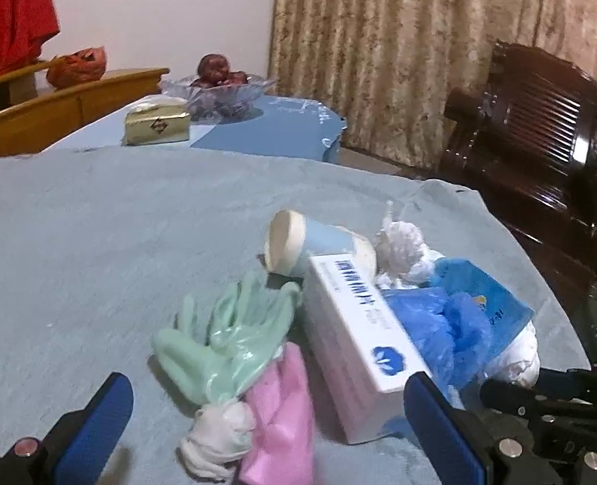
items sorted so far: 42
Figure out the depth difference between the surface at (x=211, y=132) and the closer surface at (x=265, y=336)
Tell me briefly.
17.3 inches more distance.
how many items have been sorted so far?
42 items have been sorted so far.
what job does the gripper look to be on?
Picking up or sorting rubbish on a table.
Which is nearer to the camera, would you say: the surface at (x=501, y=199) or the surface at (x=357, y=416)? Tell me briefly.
Should be the surface at (x=357, y=416).
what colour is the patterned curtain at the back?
The curtain is a beige-brown colour.
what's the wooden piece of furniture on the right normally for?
It's a chair, so it's for sitting on.
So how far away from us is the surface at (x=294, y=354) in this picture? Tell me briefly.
Looks like 7.4 inches.
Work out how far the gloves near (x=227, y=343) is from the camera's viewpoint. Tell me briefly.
7.4 inches or so.
